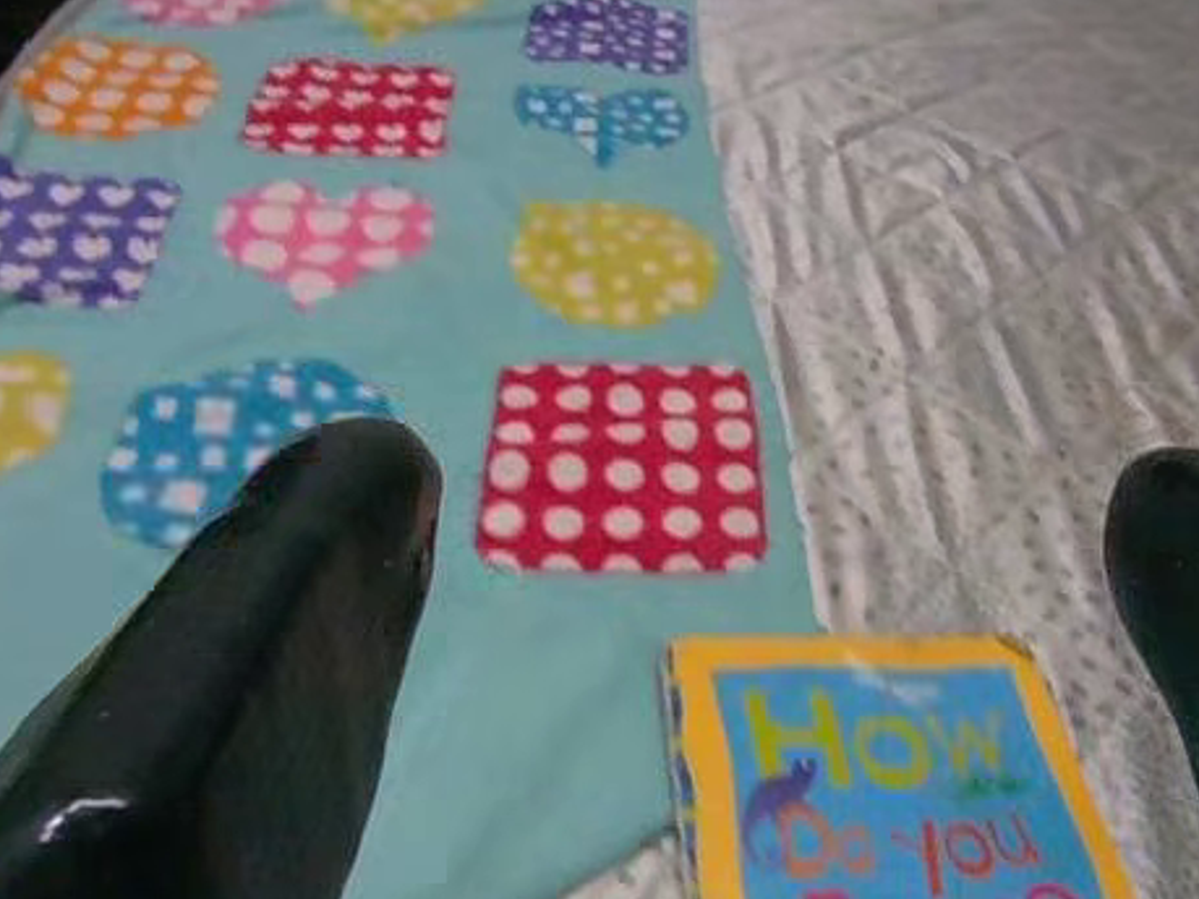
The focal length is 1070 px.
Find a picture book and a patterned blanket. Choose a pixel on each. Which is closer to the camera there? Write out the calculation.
Picture book: at (920, 845), depth ≈ 39.8 cm
Patterned blanket: at (330, 296), depth ≈ 59.2 cm
Compare the depths: 39.8 < 59.2
Answer: picture book
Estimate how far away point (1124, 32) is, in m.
1.051
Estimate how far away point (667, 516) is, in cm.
50.6
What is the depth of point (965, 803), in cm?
41.4
